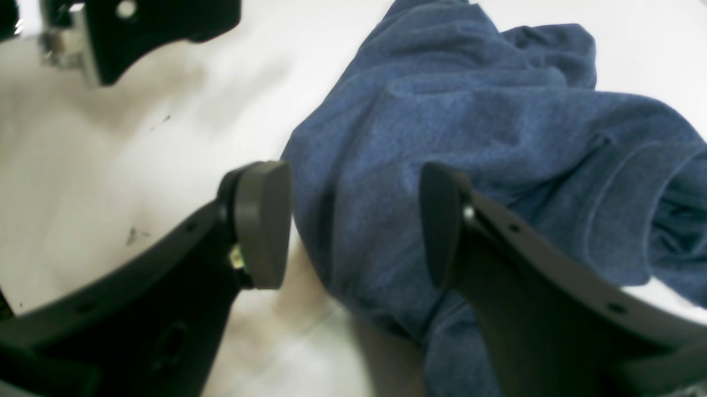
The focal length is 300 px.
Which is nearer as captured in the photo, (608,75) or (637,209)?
(637,209)

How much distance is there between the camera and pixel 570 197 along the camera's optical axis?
18.0 cm

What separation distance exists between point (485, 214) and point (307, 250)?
155 millimetres

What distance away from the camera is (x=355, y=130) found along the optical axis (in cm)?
21.8

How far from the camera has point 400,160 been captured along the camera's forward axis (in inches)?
7.16

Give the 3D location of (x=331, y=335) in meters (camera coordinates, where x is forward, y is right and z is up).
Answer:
(0.196, -0.015, -0.088)

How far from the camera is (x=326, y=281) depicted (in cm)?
19.9

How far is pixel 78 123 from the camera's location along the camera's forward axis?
0.307 m

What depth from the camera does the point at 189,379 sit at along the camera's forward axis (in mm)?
71

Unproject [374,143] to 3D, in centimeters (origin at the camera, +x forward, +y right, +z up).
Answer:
(19.9, 1.3, 3.6)

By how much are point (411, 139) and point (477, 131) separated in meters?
0.041

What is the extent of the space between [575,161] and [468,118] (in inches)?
2.76

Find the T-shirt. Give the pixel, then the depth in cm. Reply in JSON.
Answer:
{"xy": [469, 126], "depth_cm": 19.4}

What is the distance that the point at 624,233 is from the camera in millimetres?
155

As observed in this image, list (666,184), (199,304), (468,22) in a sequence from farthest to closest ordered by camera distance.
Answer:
(468,22) → (666,184) → (199,304)

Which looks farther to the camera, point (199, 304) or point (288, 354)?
point (288, 354)

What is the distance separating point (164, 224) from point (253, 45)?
0.704ft

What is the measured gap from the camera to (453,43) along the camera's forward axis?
0.812ft
